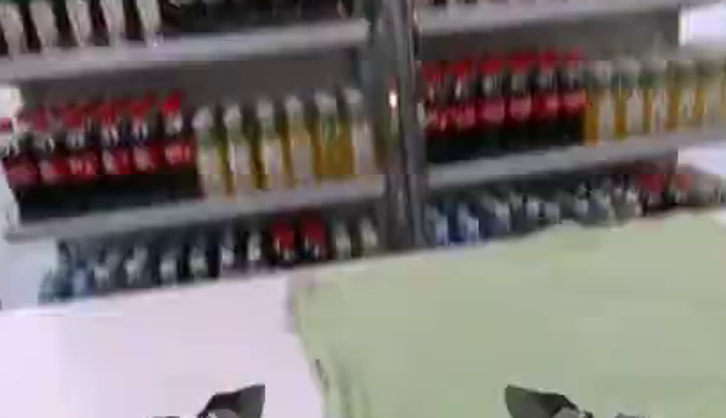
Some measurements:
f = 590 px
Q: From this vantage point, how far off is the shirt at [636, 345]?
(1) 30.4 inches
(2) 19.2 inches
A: 2
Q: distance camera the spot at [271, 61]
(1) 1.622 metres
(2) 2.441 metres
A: 1
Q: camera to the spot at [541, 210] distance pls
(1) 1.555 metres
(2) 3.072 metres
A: 1
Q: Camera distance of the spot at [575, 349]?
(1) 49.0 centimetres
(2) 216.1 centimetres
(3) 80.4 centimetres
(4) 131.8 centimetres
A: 1
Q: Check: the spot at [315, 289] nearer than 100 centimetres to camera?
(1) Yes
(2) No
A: 1
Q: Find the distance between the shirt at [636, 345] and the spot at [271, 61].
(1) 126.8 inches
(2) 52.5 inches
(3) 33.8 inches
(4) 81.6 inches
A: 2
